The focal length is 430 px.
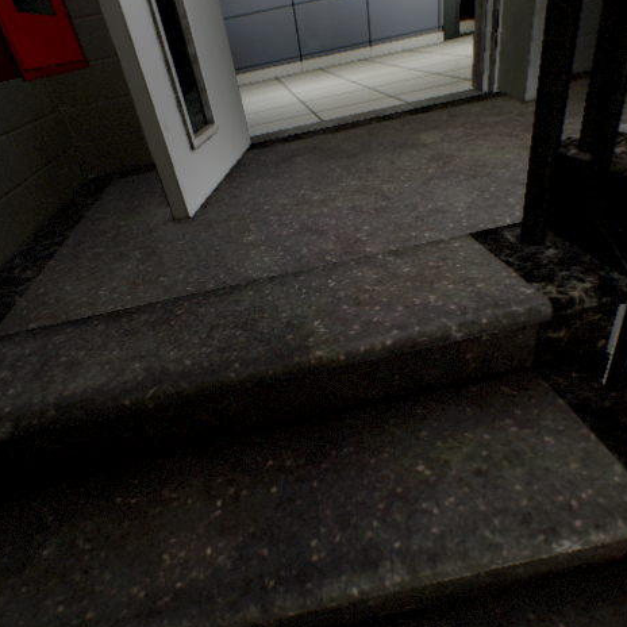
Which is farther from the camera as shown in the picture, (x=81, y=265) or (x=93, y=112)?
(x=93, y=112)

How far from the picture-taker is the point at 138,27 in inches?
46.5

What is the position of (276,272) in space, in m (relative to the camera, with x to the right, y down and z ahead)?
(-0.09, -0.10, 1.05)

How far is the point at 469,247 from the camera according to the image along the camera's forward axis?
100cm

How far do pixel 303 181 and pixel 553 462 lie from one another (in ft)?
3.99

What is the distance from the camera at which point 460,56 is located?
12.4 ft

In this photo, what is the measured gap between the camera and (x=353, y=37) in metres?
4.90

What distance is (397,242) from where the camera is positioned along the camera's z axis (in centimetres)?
108

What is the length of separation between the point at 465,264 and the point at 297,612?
28.2 inches

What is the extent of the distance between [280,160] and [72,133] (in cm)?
110

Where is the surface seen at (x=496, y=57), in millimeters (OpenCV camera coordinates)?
(932, -1310, 2232)

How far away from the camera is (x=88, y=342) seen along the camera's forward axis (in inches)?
36.2

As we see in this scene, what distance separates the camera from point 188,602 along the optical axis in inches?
24.9

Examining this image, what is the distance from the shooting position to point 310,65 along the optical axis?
4960 mm

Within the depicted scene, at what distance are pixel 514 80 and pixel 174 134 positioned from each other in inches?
65.7

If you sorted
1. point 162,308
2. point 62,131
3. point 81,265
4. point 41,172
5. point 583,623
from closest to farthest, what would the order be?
1. point 583,623
2. point 162,308
3. point 81,265
4. point 41,172
5. point 62,131

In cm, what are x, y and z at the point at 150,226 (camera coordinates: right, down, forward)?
(-56, -30, 146)

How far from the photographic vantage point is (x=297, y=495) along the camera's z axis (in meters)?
0.75

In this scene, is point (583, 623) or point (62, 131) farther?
point (62, 131)

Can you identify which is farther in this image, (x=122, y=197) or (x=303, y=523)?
(x=122, y=197)

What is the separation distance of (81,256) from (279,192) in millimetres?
692

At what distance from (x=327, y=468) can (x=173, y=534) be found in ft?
0.93

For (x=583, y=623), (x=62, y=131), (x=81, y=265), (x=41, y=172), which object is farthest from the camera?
(x=62, y=131)
